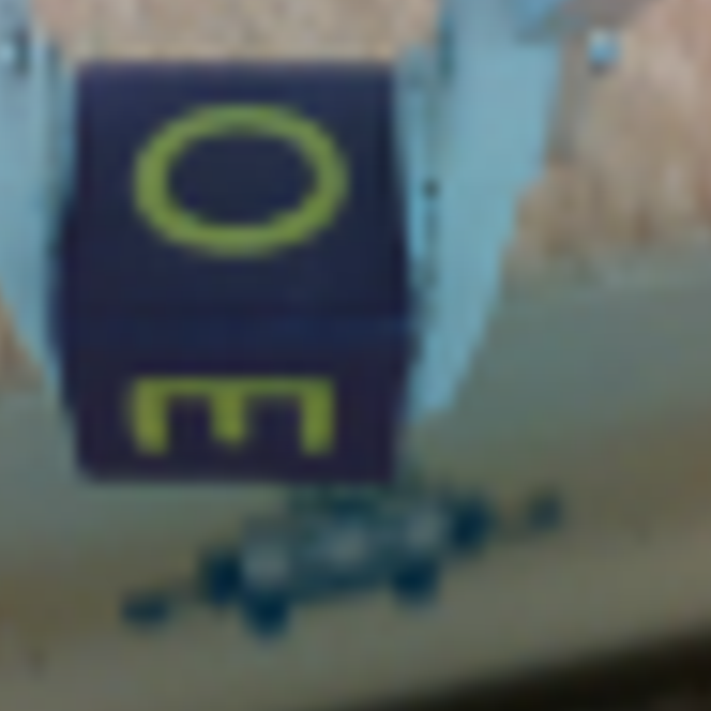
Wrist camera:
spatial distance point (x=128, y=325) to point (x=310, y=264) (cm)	2
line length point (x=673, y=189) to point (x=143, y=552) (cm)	12
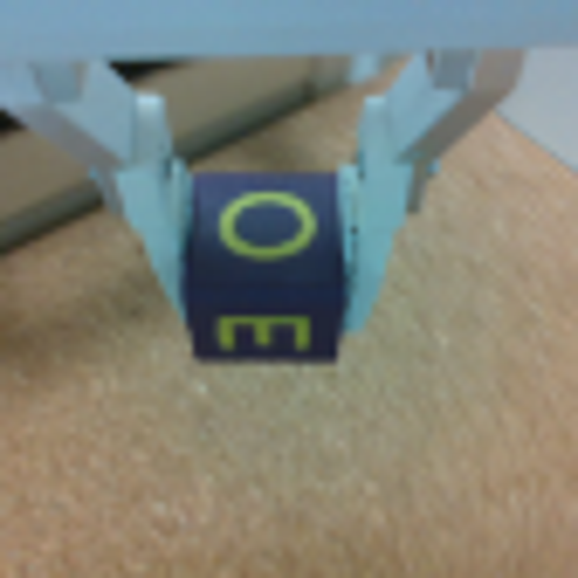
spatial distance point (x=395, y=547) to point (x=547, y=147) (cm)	29
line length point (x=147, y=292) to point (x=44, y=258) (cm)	7
